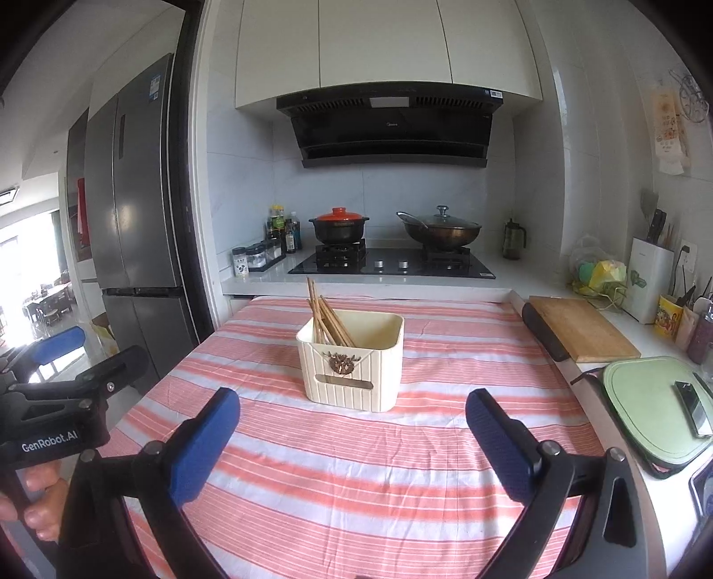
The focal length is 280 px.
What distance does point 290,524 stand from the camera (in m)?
0.244

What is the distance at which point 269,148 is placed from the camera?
1.208 metres

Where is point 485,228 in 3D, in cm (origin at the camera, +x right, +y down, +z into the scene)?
(67.2, -39.9, 122.5)

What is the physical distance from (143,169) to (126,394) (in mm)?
1634

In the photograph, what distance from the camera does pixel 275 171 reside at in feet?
4.285

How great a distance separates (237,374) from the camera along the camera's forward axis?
52.6 centimetres

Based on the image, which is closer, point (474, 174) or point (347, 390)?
point (347, 390)

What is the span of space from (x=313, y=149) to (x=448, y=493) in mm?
1332

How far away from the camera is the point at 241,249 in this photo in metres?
0.962

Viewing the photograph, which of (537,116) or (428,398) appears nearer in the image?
(428,398)

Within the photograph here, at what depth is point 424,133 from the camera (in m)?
0.985

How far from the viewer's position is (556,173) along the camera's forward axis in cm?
69.8

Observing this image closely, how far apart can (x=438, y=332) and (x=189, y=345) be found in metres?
1.010

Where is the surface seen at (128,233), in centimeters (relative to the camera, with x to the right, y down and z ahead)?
(-101.0, -33.8, 89.7)

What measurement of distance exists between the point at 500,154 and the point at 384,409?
4.335ft

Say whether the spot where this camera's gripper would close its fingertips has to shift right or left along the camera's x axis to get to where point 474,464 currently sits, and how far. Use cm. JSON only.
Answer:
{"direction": "right", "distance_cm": 16.9}

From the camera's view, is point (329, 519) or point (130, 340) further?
point (130, 340)

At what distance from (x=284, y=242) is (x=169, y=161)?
697mm

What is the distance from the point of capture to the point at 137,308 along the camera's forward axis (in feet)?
3.457

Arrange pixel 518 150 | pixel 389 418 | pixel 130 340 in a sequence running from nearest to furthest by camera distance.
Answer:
1. pixel 389 418
2. pixel 518 150
3. pixel 130 340

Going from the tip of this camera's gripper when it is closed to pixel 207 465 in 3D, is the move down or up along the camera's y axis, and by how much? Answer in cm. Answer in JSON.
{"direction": "down", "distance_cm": 2.3}

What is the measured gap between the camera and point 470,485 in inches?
10.96

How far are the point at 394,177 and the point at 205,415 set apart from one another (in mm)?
1352

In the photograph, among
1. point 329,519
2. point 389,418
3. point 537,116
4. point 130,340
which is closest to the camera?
point 329,519

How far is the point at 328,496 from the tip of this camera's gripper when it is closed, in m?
0.257

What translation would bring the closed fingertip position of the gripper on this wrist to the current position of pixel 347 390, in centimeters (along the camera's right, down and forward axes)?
(-0.8, 9.6, 29.6)

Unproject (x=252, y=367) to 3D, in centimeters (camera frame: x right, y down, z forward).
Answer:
(-21.4, 12.8, 55.1)
